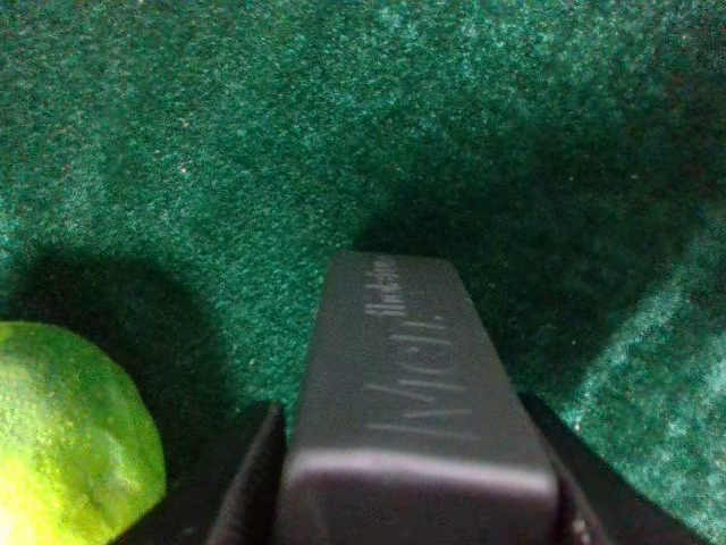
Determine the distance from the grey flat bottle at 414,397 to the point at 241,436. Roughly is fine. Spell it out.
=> thirty millimetres
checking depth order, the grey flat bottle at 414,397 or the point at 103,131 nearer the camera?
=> the grey flat bottle at 414,397
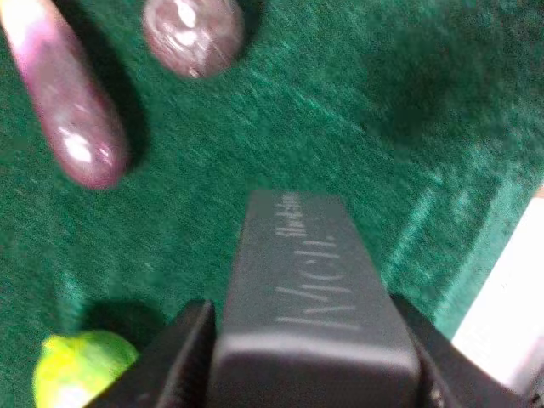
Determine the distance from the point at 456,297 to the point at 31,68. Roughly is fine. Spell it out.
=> two hundred eighty-three millimetres
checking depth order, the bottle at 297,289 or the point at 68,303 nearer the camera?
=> the bottle at 297,289
